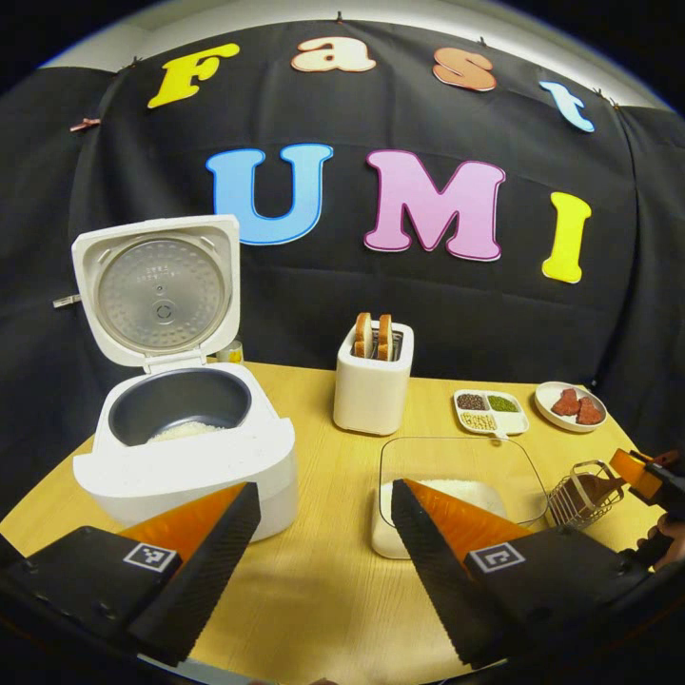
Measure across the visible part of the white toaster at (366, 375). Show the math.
True span ≈ 11.2 cm
Edges: (336, 371), (407, 381)
Apparent span = √((407 − 336)² + (381 − 371)²) = 72 px
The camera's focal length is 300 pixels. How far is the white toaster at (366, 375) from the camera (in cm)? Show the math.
Distance from the camera = focal length × true span / apparent span = 300 × 11.2 / 72 = 46.7 cm
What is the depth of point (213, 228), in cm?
35.2
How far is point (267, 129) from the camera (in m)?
0.554
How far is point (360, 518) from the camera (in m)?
0.342
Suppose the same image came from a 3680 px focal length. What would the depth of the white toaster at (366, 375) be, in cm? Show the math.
Distance from the camera = focal length × true span / apparent span = 3680 × 11.2 / 72 = 572.4 cm
